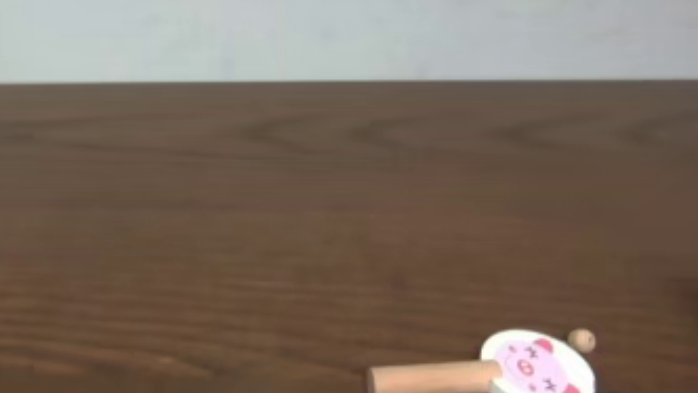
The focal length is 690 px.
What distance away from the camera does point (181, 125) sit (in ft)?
1.748

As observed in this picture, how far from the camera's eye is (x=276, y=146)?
20.04 inches

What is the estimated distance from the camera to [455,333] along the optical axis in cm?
35.4

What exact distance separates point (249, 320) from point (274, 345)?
2.3 cm

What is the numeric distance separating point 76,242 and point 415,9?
341 millimetres

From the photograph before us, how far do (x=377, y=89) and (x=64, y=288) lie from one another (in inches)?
13.02

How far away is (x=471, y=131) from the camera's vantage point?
0.541 metres

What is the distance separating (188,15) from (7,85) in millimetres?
182

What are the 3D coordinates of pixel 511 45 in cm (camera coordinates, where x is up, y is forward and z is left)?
(12.9, 60.6, -13.5)

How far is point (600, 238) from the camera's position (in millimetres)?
431

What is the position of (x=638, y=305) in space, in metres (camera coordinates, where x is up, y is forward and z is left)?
(-0.057, 0.382, -0.147)

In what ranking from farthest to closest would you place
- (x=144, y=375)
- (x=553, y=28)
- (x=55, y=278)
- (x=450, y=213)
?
(x=553, y=28) → (x=450, y=213) → (x=55, y=278) → (x=144, y=375)

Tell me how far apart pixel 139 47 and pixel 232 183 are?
197 millimetres

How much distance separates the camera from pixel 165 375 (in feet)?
1.037

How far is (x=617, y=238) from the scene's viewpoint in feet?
1.418

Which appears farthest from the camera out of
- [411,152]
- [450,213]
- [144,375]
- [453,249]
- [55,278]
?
[411,152]

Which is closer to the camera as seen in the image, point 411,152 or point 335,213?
point 335,213

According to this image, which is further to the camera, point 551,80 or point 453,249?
point 551,80

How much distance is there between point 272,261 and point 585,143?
0.872ft

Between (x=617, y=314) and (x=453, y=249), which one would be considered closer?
(x=617, y=314)

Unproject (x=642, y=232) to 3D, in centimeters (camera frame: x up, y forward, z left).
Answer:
(-2.1, 44.0, -17.3)

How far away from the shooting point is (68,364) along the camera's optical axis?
316mm

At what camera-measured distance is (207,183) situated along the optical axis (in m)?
0.462
